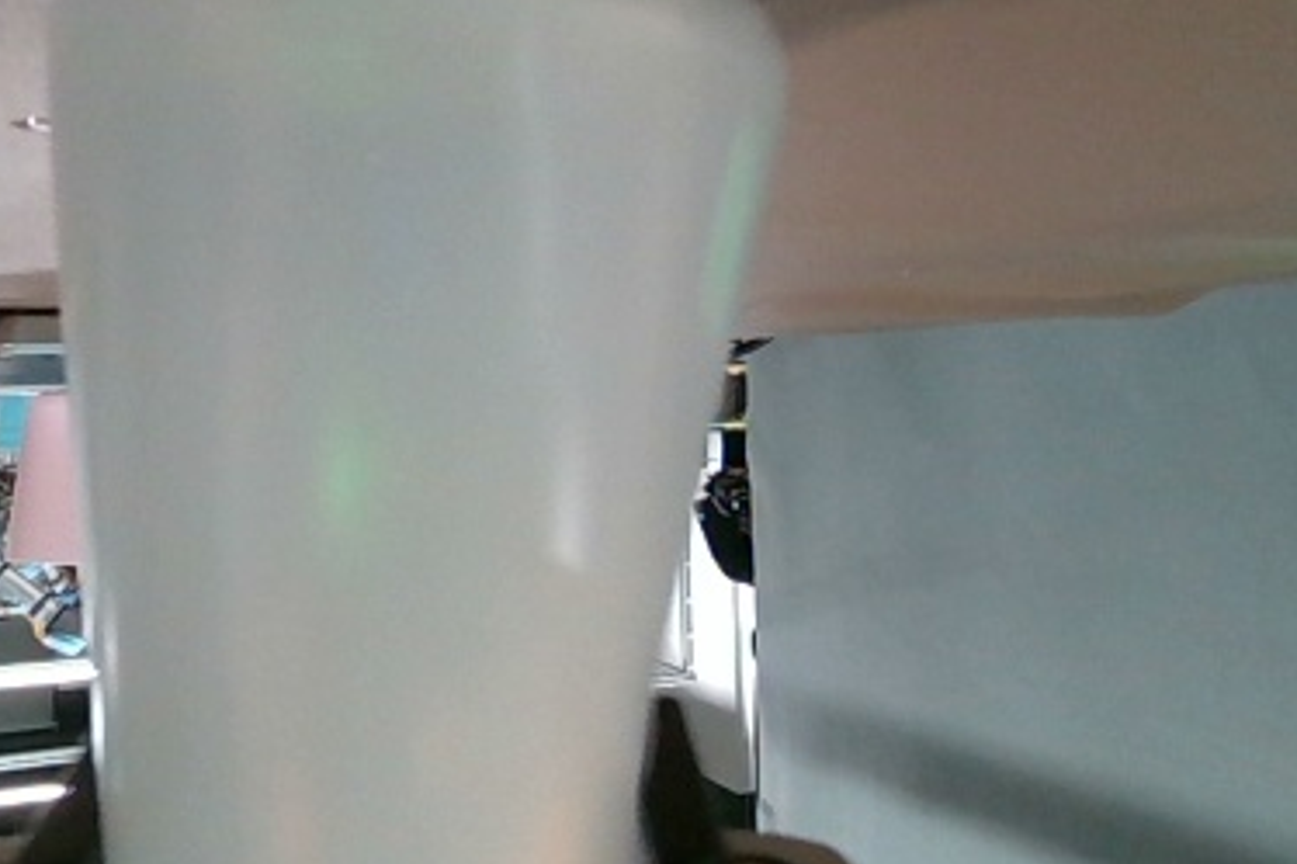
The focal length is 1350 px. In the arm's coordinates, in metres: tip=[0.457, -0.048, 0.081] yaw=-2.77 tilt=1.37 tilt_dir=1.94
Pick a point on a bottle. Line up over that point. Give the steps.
Bottle: pixel (414, 473)
Spot straight below the gripper: (395, 66)
Error right in the picture ~ 0.004 m
Error up in the picture ~ 0.060 m (measured in the arm's xy plane; from this camera angle, the point appears below the landing spot)
Picture right, in the arm's axes = (cos(yaw), sin(yaw)) = (cos(-2.77), sin(-2.77)) = (-0.932, -0.363)
Picture up, in the arm's axes = (-sin(yaw), cos(yaw)) = (0.363, -0.932)
Move = error right * picture right + error up * picture up = 0.004 * (-0.932, -0.363) + 0.060 * (0.363, -0.932) = (0.018, -0.057) m
Target = tip + move = (0.457, -0.048) + (0.018, -0.057) = (0.475, -0.105) m
Distance to move = sqrt(0.018**2 + (-0.057)**2) = 0.060 m
Lined up before the move (within 0.02 m)? 0.060 >= 0.02, so no
